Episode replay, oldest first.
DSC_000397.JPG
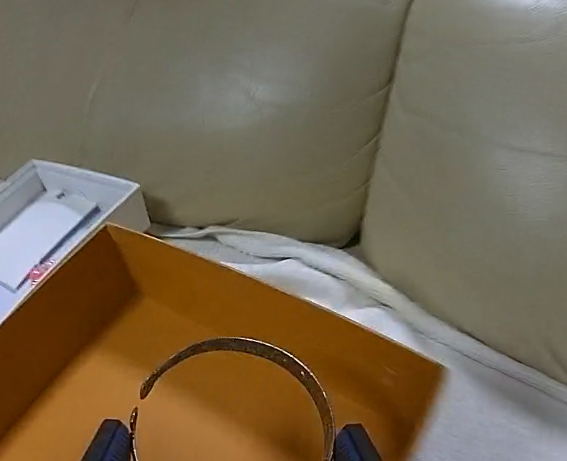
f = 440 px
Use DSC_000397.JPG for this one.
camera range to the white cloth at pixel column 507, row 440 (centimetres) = 21.1
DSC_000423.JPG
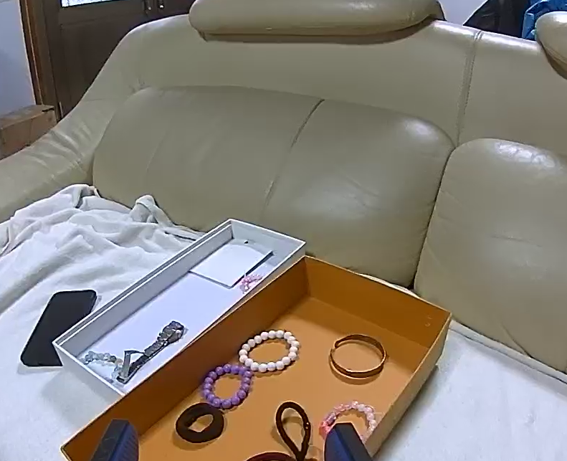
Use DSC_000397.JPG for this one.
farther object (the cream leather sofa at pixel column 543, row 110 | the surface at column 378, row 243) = surface at column 378, row 243
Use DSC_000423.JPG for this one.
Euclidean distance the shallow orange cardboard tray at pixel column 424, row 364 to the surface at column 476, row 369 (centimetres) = 11.9
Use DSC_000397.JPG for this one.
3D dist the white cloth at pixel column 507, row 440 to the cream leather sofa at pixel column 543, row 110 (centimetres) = 19.9
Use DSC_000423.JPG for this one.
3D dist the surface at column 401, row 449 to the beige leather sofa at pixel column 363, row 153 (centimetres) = 43.0
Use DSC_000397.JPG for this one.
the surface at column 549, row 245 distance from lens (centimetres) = 23.2
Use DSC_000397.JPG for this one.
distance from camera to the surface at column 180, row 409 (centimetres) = 21.6
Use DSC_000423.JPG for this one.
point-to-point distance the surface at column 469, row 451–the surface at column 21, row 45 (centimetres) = 298.5
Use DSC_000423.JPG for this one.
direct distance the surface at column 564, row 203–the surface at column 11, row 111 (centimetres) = 281.9
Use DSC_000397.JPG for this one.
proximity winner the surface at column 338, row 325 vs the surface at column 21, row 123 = surface at column 338, row 325
